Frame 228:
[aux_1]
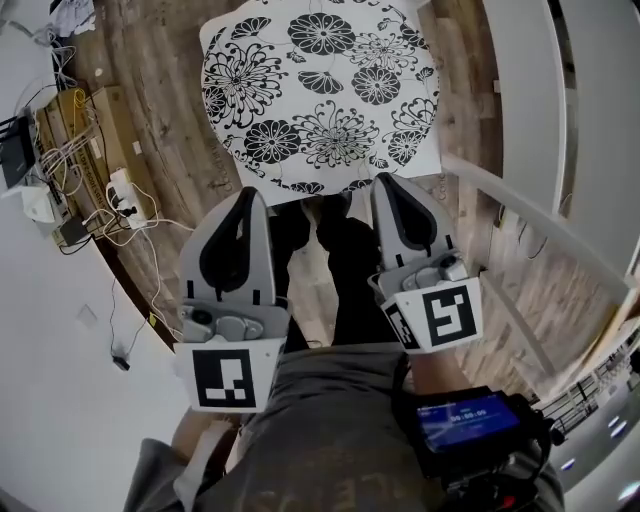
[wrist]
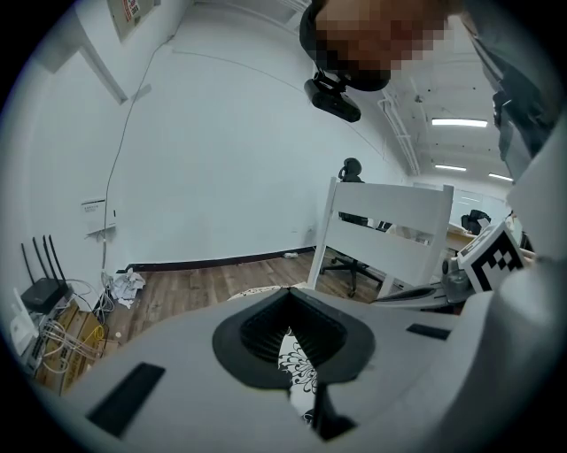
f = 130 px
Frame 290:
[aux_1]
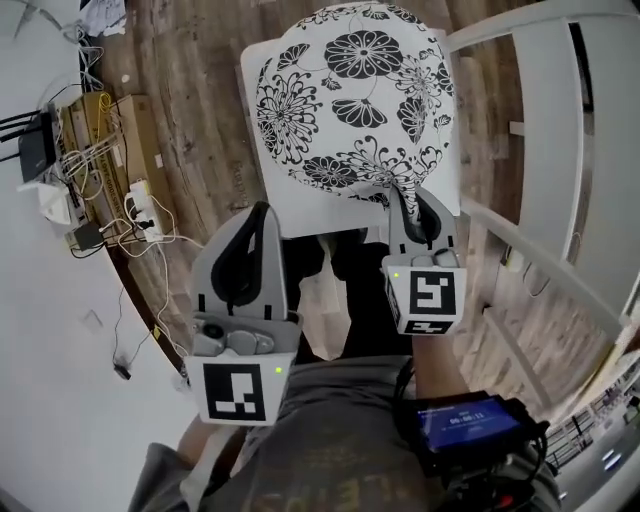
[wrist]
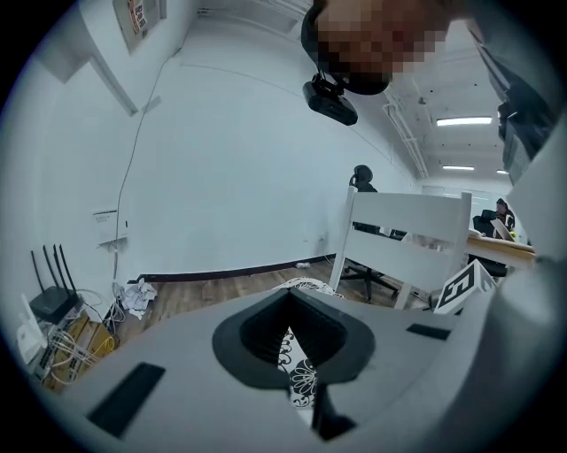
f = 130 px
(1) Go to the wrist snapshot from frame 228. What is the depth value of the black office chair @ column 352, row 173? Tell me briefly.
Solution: The camera is 997 mm from the black office chair @ column 352, row 173.
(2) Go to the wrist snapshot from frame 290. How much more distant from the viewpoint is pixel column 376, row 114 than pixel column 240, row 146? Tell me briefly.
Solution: That's about 997 mm.
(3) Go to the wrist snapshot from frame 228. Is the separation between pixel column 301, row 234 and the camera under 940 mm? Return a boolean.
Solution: False
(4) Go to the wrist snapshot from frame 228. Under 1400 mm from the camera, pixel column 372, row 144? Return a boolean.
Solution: False
